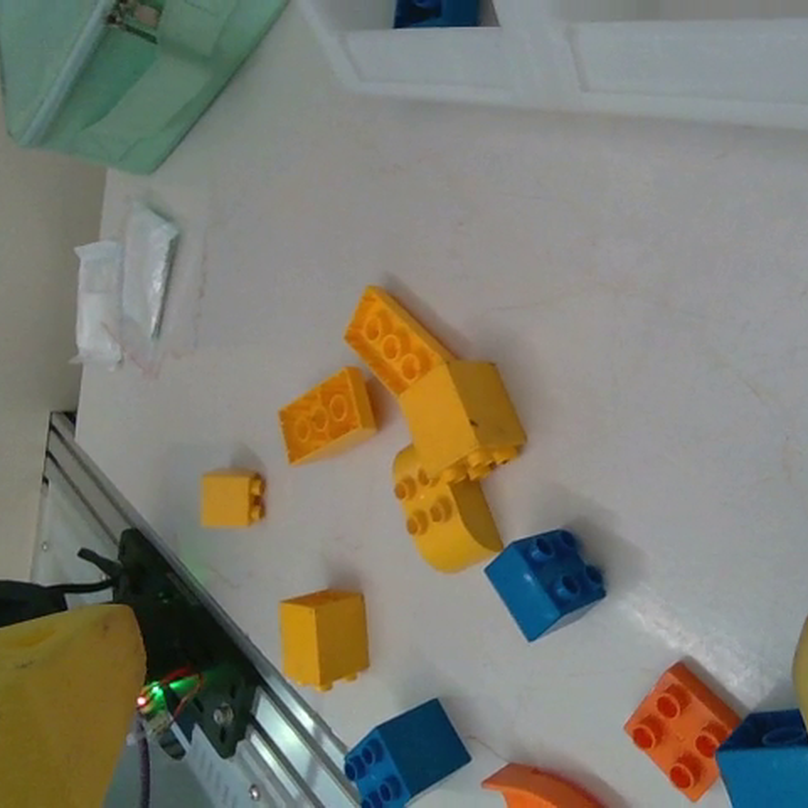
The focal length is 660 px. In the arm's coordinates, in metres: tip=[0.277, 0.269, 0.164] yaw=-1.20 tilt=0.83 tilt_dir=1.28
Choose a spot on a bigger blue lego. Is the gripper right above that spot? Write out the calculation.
Bigger blue lego: at (539, 576)
Going straight down, the gripper lands at: (781, 515)
Gap right in the image ≈ -0.072 m
Gap up in the image ≈ -0.026 m
Image right, in the arm's axes = (cos(yaw), sin(yaw)) = (cos(-1.20), sin(-1.20)) = (0.362, -0.932)
Image up, in the arm's axes = (-sin(yaw), cos(yaw)) = (0.932, 0.362)
Move = gap right × image right + gap up × image up = -0.072 × (0.362, -0.932) + (-0.026) × (0.932, 0.362) = (-0.050, 0.058) m
Goal = tip + move = (0.277, 0.269) + (-0.050, 0.058) = (0.227, 0.327) m
Distance to move = √((-0.050)² + 0.058²) = 0.077 m
Lined up (within 0.02 m)? 0.077 ≥ 0.02, so no
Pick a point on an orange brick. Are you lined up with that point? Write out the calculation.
Orange brick: at (682, 722)
Going straight down, the gripper lands at: (781, 515)
Gap right in the image ≈ -0.029 m
Gap up in the image ≈ -0.071 m
Image right, in the arm's axes = (cos(yaw), sin(yaw)) = (cos(-1.20), sin(-1.20)) = (0.362, -0.932)
Image up, in the arm's axes = (-sin(yaw), cos(yaw)) = (0.932, 0.362)
Move = gap right × image right + gap up × image up = -0.029 × (0.362, -0.932) + (-0.071) × (0.932, 0.362) = (-0.077, 0.001) m
Goal = tip + move = (0.277, 0.269) + (-0.077, 0.001) = (0.200, 0.270) m
Distance to move = √((-0.077)² + 0.001²) = 0.077 m
Lined up (within 0.02 m)? 0.077 ≥ 0.02, so no
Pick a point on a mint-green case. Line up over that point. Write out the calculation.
Mint-green case: at (110, 79)
Going straight down, the gripper lands at: (781, 515)
Gap right in the image ≈ -0.356 m
Gap up in the image ≈ 0.229 m
Image right, in the arm's axes = (cos(yaw), sin(yaw)) = (cos(-1.20), sin(-1.20)) = (0.362, -0.932)
Image up, in the arm's axes = (-sin(yaw), cos(yaw)) = (0.932, 0.362)
Move = gap right × image right + gap up × image up = -0.356 × (0.362, -0.932) + 0.229 × (0.932, 0.362) = (0.085, 0.415) m
Goal = tip + move = (0.277, 0.269) + (0.085, 0.415) = (0.362, 0.684) m
Distance to move = √(0.085² + 0.415²) = 0.424 m
Lined up already (within 0.02 m)? 0.424 ≥ 0.02, so no
